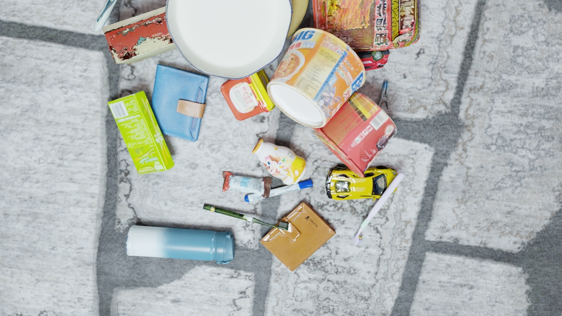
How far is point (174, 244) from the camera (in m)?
0.810
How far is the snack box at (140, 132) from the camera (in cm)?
78.2
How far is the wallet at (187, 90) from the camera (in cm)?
78.1
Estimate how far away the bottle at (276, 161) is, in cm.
79.9
